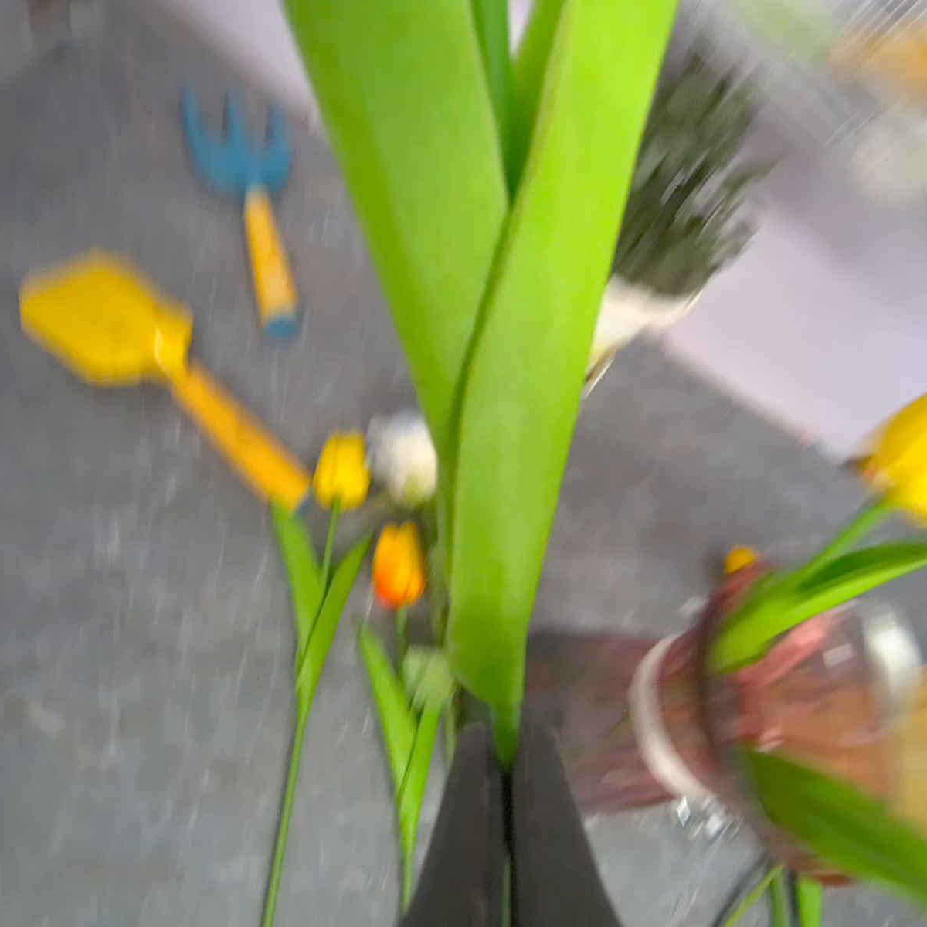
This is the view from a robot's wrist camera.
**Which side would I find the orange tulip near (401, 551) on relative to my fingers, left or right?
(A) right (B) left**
(B)

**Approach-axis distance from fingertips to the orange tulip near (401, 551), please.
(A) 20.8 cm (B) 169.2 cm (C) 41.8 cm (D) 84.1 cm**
(A)

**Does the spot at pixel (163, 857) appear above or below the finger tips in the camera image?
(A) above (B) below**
(B)

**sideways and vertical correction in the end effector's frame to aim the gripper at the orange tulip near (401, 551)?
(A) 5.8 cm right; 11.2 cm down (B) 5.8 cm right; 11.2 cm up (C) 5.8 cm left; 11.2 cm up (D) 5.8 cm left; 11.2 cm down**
(D)

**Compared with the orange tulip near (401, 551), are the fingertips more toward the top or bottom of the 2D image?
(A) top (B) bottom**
(B)

